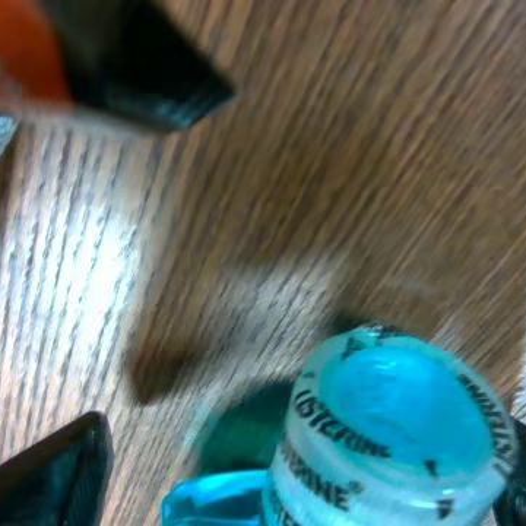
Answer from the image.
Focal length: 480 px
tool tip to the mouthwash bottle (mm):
38
